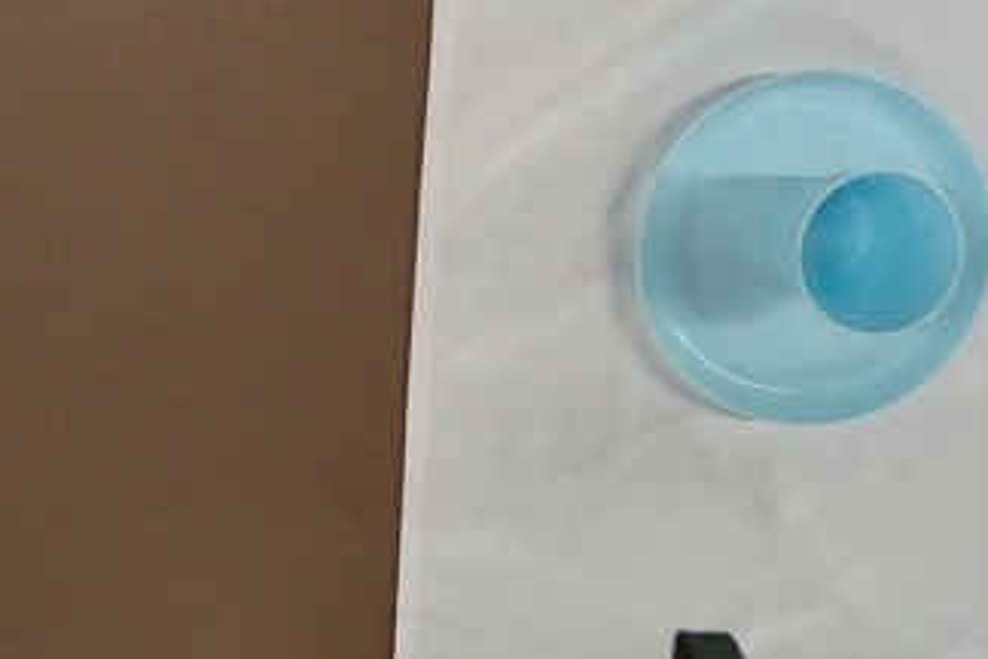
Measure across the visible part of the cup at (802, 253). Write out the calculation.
Real span ~ 12.9 cm
Opposite edges: (696, 253), (965, 253)
Span in pixels = 965 - 696 = 269 px
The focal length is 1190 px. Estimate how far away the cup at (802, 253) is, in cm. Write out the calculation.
Distance = focal length * real span / span in pixels = 1190 * 12.9 / 269 = 57.1 cm
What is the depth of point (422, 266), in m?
0.626
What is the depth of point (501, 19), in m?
0.607
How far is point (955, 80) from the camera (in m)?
0.610
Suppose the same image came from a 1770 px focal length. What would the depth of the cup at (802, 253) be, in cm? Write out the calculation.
Distance = focal length * real span / span in pixels = 1770 * 12.9 / 269 = 84.9 cm
